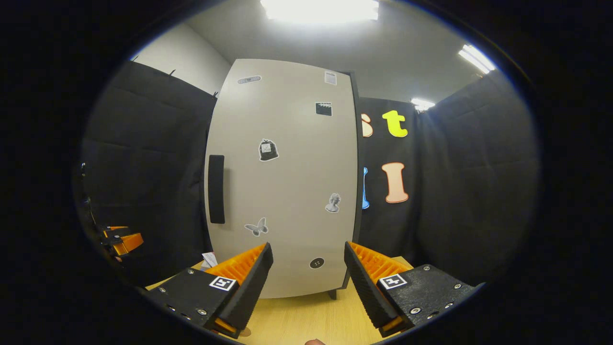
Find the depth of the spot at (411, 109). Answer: Estimated at 90.4 centimeters.
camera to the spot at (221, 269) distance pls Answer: About 8.0 centimeters from the camera.
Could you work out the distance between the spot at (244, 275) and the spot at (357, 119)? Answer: Roughly 39.4 centimeters in a straight line.
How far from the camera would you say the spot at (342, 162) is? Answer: 33.1 centimeters.
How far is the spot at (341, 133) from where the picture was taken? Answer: That's 33.1 centimeters.
